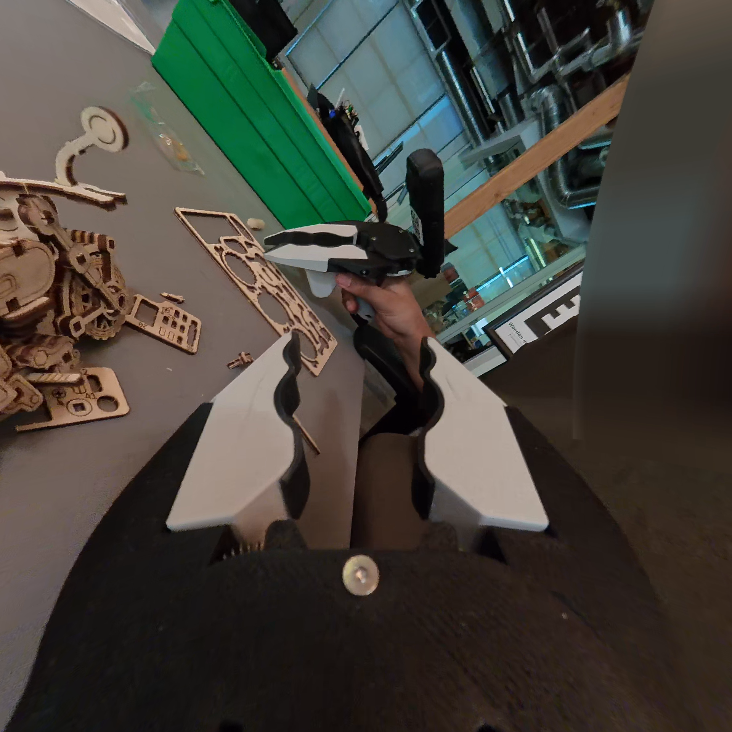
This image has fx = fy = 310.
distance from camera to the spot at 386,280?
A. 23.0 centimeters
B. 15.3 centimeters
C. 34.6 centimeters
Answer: C
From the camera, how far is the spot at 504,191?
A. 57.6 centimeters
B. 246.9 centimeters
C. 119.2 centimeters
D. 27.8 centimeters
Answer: B
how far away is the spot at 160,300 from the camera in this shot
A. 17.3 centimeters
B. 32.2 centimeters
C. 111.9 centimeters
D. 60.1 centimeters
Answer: A
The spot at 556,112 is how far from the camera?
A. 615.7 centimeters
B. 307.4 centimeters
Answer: B
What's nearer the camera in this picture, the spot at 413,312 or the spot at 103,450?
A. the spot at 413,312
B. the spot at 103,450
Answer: B
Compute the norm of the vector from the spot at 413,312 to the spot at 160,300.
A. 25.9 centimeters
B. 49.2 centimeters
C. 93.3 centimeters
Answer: A
